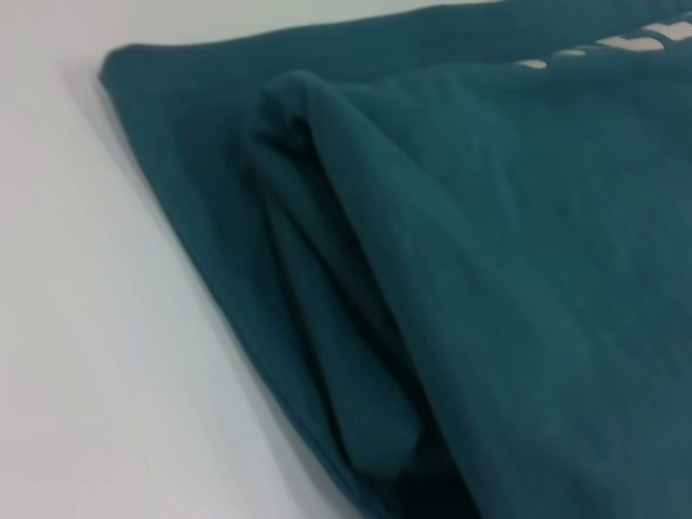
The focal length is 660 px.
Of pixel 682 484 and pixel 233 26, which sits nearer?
pixel 682 484

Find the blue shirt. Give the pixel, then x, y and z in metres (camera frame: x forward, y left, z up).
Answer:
[519, 270], at (0.239, -0.065, -0.002)

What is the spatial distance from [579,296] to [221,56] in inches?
6.83

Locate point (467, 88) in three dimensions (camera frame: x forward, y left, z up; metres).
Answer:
(0.279, -0.054, 0.074)

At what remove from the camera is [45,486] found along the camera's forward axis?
0.182 meters

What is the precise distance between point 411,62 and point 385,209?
0.120m

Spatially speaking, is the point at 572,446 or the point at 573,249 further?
the point at 573,249

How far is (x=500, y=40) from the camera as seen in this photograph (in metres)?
0.339

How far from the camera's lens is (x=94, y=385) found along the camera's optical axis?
0.199 meters

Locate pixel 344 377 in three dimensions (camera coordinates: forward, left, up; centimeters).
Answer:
(21.2, -0.2, -3.7)

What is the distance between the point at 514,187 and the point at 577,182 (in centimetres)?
3.6

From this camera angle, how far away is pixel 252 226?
238mm

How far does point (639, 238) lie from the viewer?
0.277 meters

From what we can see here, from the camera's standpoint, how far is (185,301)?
22.2 centimetres

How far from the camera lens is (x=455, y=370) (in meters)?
0.202

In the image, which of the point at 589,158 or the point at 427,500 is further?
the point at 589,158

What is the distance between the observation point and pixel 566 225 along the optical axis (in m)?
0.267

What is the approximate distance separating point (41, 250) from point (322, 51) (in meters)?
0.152
